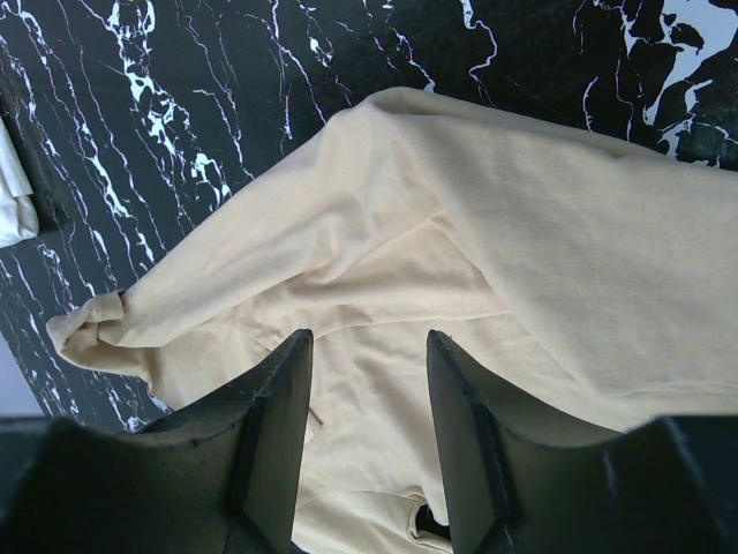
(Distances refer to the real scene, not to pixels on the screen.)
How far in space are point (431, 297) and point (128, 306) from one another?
0.282 m

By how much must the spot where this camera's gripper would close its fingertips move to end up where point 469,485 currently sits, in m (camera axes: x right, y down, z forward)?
(0.021, 0.020, -0.061)

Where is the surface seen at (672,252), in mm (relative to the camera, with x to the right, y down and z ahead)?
(142, -14, 213)

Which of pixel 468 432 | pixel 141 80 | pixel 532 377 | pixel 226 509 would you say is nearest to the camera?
pixel 226 509

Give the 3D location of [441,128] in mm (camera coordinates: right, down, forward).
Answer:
(32, -73, 214)

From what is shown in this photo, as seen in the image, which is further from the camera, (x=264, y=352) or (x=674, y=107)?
(x=264, y=352)

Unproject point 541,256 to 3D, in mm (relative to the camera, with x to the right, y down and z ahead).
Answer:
(82, -12, 221)

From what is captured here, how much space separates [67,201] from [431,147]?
16.50 inches

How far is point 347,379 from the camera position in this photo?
0.348 metres

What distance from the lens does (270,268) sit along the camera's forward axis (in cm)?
33.7

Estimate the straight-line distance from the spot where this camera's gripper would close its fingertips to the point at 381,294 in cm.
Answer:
15.9

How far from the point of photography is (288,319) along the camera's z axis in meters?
0.361

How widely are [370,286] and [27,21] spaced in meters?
0.391

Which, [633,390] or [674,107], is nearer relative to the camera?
[674,107]

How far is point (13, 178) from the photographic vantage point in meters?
0.464

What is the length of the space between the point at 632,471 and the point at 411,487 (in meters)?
0.355

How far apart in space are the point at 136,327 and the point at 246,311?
106 millimetres

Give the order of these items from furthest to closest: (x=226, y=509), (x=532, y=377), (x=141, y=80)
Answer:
(x=141, y=80) > (x=532, y=377) > (x=226, y=509)

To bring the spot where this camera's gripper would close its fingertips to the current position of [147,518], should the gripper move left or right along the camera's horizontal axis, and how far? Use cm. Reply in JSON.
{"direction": "left", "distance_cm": 2.3}

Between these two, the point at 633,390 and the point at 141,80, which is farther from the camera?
the point at 141,80

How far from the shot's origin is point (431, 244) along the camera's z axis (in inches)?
11.00

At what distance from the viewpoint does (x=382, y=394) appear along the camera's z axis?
0.335 meters

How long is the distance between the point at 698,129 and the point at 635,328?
95 millimetres

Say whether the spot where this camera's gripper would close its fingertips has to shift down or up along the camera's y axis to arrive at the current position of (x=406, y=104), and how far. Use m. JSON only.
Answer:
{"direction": "up", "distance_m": 0.108}

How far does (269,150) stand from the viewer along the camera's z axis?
0.317 m

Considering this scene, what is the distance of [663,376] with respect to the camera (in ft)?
0.747

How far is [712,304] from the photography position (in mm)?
216
